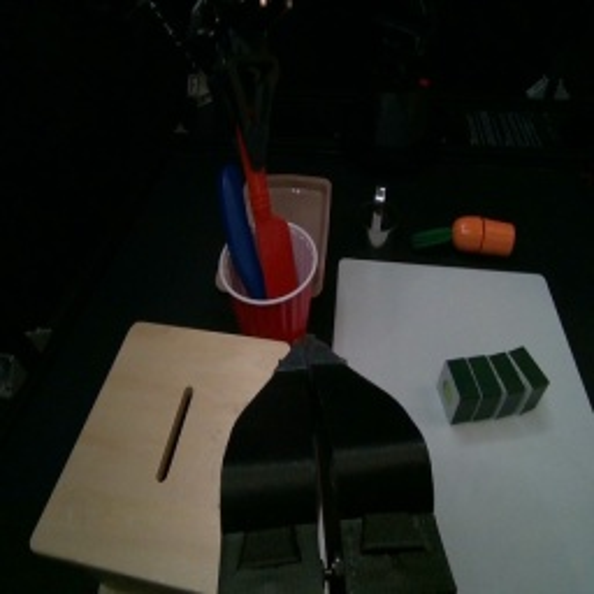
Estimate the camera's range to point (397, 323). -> I'd say 43.4 cm.
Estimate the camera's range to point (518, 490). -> I'd say 32.3 cm.
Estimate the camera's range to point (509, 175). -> I'd say 59.5 cm.
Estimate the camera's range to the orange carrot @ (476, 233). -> I'd say 47.7 cm.
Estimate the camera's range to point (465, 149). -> I'd say 64.0 cm.
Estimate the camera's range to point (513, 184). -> I'd say 58.3 cm.
